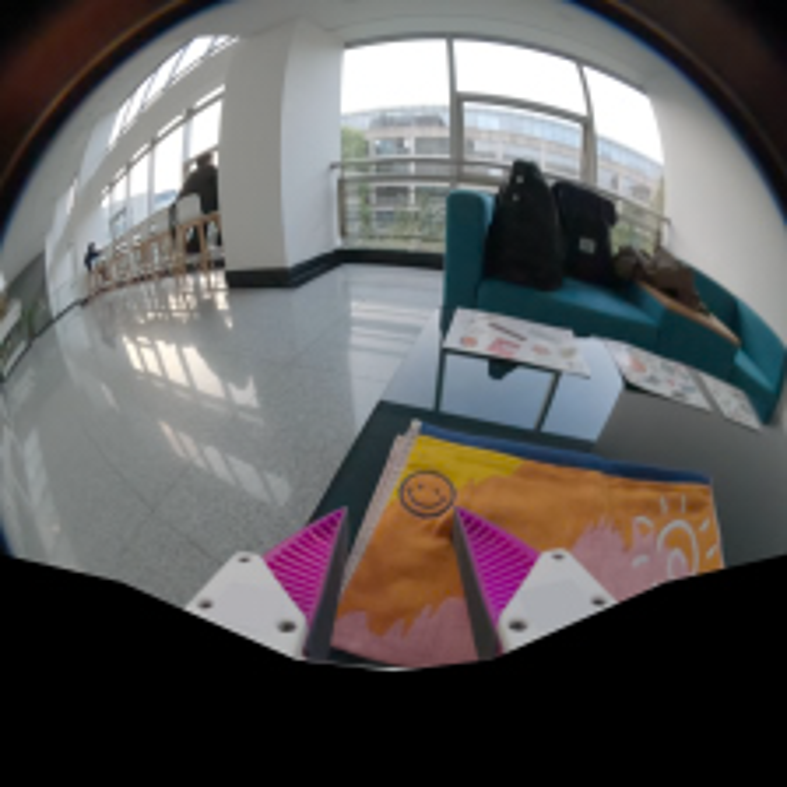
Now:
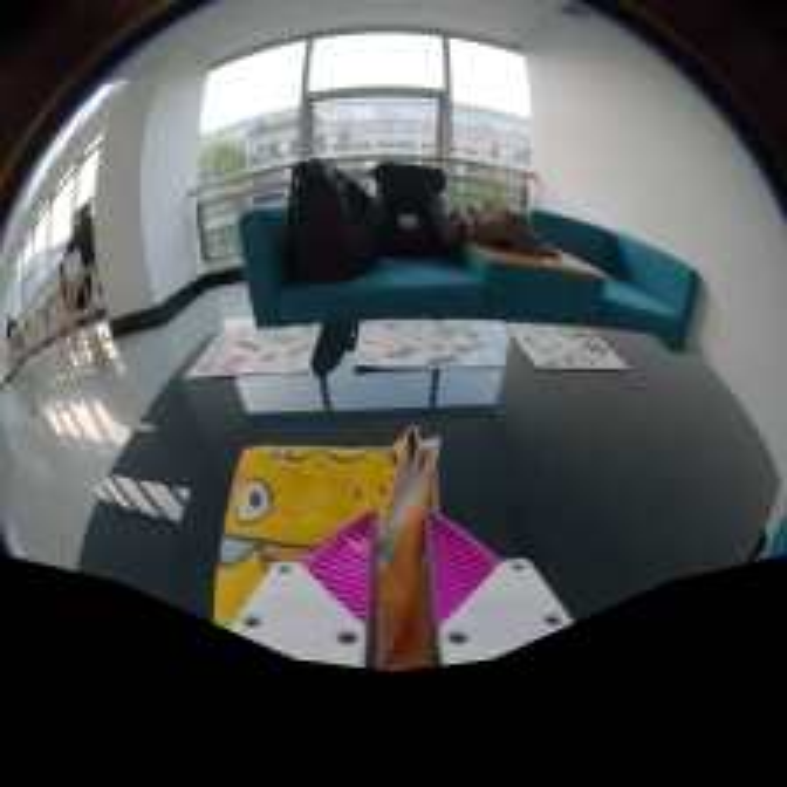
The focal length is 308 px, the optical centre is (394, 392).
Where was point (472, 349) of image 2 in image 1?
[689, 390]
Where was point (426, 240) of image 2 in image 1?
[600, 268]
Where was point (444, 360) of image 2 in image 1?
[679, 395]
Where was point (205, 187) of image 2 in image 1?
[346, 164]
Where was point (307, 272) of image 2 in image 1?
[509, 271]
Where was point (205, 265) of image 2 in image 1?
[342, 239]
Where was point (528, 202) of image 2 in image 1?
[660, 246]
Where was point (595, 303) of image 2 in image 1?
[729, 365]
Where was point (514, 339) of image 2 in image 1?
[707, 388]
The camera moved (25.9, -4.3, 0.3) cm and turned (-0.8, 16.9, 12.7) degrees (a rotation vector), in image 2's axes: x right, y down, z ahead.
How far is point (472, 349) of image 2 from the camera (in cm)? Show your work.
In image 1: (689, 390)
Lens distortion: too large to triangulate
Depth by eye: about 45.5 cm
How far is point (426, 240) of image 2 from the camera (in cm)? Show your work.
In image 1: (600, 268)
Lens distortion: too large to triangulate
Depth by eye: about 110.0 cm
